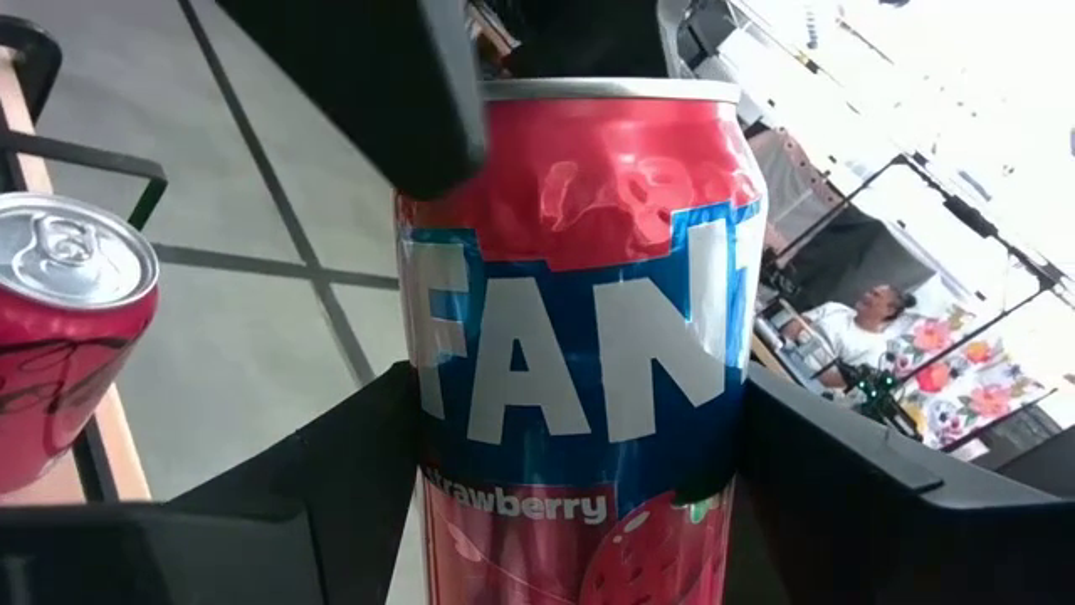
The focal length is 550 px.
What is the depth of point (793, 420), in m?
0.080
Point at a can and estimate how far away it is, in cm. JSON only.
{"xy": [580, 261], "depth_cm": 7.5}
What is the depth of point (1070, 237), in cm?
340.8
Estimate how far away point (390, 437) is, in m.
0.081
